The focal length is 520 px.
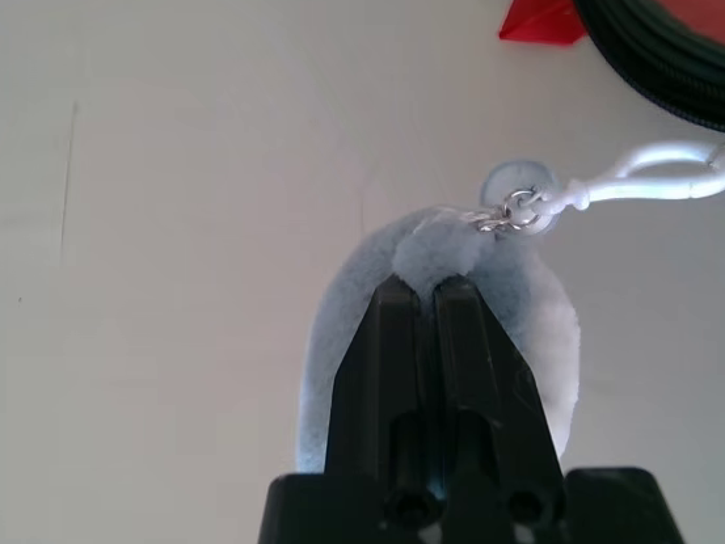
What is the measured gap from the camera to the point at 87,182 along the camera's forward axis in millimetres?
338

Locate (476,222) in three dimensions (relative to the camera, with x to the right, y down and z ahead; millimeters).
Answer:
(28, -12, 124)

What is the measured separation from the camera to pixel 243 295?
0.833 ft

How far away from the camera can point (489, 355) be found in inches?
3.51

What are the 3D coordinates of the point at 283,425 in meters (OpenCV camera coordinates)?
(-0.035, 0.069, 0.233)

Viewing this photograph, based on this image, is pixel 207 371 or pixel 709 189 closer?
pixel 709 189

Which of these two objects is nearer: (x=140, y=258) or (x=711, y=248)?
(x=711, y=248)

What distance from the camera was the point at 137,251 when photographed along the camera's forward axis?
0.302 m

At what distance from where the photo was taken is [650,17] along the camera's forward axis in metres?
0.151

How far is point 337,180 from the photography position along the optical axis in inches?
9.06

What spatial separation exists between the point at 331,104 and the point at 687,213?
152 millimetres

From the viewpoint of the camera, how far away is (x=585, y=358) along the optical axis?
16.8 centimetres

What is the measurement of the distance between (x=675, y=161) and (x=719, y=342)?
0.189ft

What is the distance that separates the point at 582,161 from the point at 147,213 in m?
0.235

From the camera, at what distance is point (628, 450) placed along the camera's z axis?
0.520ft

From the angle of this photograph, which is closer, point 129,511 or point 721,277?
point 721,277

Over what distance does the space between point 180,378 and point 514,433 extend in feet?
0.764
